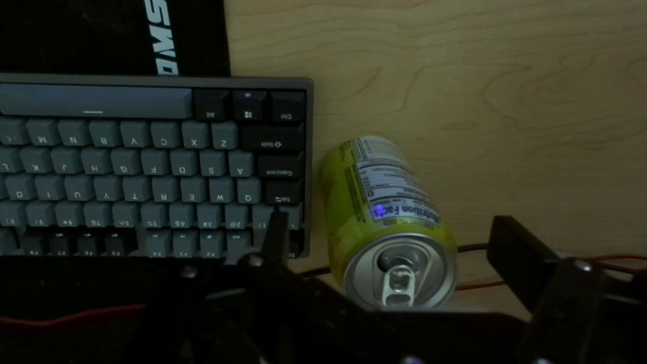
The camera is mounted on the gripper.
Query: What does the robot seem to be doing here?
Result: The gripper seems to be reaching for a drink can lying on the table.
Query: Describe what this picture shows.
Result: A yellow-green can lies on a pale wooden surface beside an upside-down keyboard, with dark gripper parts and some cables near the bottom.
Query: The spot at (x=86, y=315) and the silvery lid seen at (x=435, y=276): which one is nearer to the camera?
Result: the silvery lid seen at (x=435, y=276)
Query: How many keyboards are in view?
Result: Just one
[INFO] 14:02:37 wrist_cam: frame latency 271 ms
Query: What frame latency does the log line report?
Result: 271 ms
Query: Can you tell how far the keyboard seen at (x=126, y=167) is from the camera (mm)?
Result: approx. 253 mm
